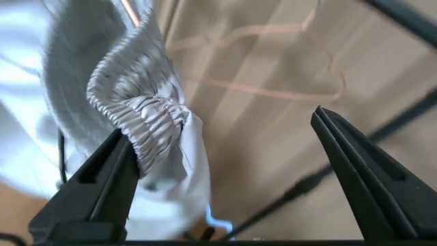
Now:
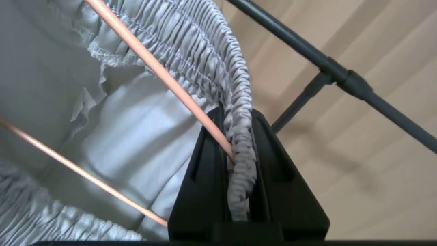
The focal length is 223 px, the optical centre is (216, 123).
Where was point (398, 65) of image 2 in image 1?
out of view
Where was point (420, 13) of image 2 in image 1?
out of view
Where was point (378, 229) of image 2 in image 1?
out of view
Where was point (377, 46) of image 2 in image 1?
out of view
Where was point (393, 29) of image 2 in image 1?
out of view
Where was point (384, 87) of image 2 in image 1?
out of view
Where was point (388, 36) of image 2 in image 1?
out of view
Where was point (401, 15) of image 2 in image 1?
out of view
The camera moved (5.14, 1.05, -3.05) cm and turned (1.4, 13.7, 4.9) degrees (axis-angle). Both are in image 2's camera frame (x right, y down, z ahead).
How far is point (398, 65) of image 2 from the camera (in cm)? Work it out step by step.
In image 1: out of view, so can't triangulate
Depth by eye ≈ 45.0 cm
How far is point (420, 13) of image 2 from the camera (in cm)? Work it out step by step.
In image 1: out of view, so can't triangulate
Depth by eye ≈ 39.9 cm
